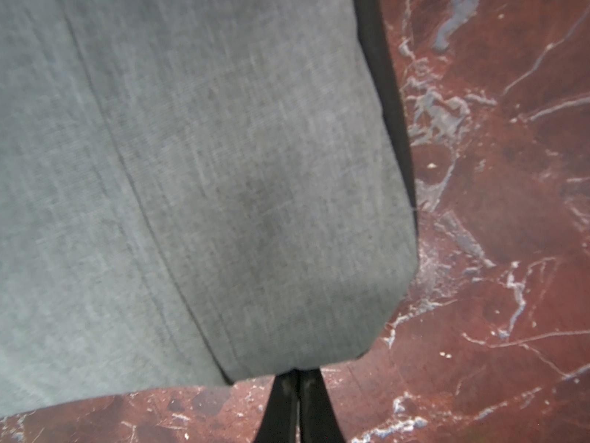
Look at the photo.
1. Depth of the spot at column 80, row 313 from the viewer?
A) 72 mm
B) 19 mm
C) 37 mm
A
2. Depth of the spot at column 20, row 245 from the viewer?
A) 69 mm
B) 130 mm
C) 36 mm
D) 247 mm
A
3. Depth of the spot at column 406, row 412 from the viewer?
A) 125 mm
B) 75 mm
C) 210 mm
A
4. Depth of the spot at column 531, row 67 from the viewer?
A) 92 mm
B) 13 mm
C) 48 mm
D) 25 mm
A
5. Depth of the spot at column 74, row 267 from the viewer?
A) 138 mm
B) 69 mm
B
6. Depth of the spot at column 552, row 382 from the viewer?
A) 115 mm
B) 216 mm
A
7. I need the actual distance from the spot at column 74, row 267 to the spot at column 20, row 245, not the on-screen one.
16 mm
